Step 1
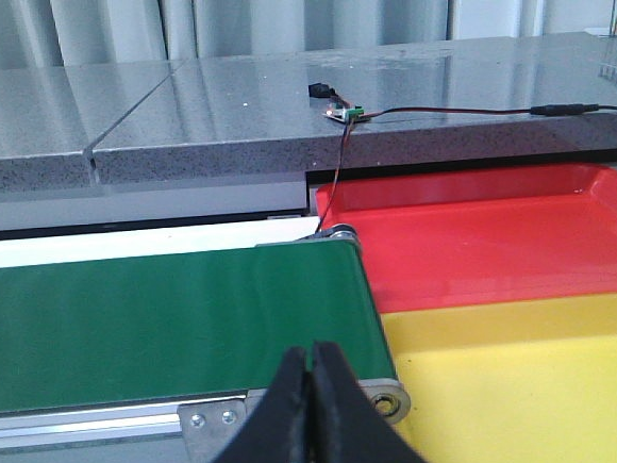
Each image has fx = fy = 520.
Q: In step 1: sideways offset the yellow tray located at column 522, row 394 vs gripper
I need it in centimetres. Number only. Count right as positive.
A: +13.4
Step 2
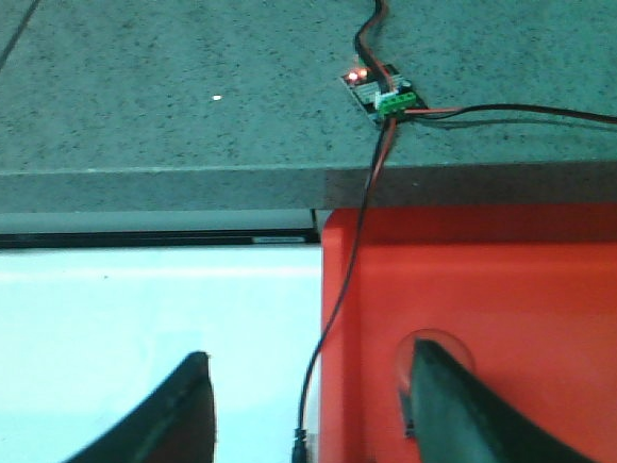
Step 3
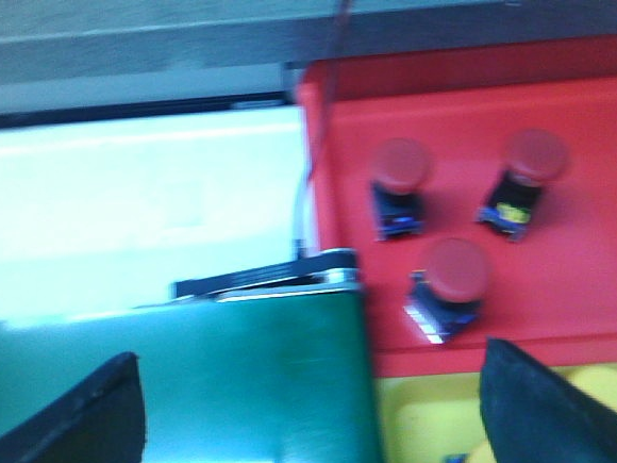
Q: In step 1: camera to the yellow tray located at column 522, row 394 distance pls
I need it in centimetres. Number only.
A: 33.7
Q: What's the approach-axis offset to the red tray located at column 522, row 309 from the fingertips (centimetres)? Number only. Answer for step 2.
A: 20.4
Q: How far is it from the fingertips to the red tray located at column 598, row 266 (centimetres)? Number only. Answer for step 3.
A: 31.1
